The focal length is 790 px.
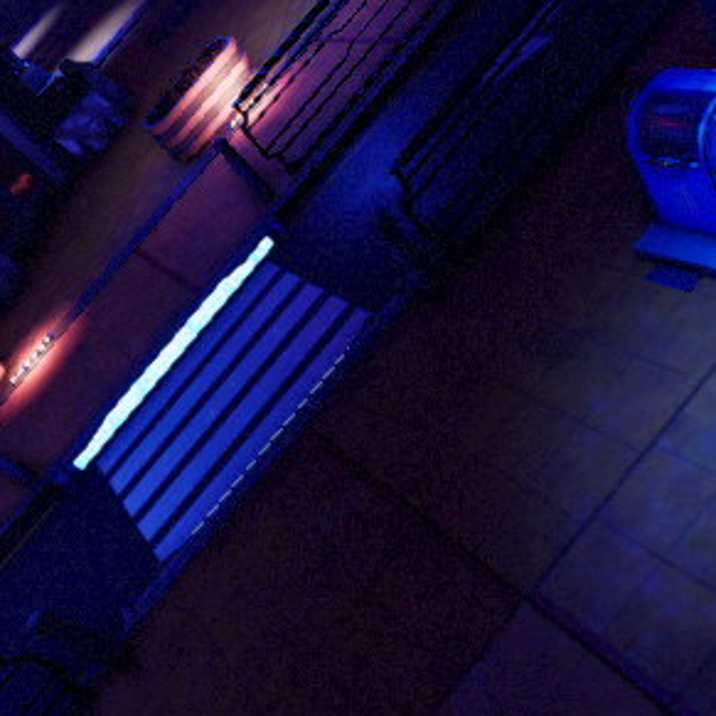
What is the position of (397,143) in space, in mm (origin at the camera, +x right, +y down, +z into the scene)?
(646, -2828, 11895)

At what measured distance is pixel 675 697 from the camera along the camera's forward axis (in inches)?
170

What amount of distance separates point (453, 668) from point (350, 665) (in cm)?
104

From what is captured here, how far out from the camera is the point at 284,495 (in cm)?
814

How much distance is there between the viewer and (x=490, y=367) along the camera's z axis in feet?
24.1

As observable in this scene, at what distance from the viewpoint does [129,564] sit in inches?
377

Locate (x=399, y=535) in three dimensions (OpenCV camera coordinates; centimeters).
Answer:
(38, 157, 673)

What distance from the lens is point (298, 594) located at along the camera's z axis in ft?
23.2

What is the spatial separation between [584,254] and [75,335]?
10090mm

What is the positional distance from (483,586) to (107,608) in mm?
5382

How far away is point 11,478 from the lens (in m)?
12.9

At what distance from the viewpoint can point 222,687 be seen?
693 cm

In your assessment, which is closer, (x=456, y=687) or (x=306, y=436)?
(x=456, y=687)

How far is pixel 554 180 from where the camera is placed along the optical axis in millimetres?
8577

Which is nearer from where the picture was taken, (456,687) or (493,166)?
(456,687)

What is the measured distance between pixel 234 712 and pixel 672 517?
4.13m

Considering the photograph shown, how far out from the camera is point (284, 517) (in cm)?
792

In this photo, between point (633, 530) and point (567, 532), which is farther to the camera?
point (567, 532)

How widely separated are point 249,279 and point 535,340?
6004 mm

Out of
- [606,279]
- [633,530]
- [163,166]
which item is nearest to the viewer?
[633,530]

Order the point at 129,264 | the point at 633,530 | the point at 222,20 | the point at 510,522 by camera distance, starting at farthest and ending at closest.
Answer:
the point at 222,20, the point at 129,264, the point at 510,522, the point at 633,530

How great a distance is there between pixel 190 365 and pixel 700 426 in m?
7.91

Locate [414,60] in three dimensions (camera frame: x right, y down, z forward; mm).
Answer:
(968, -4266, 13024)
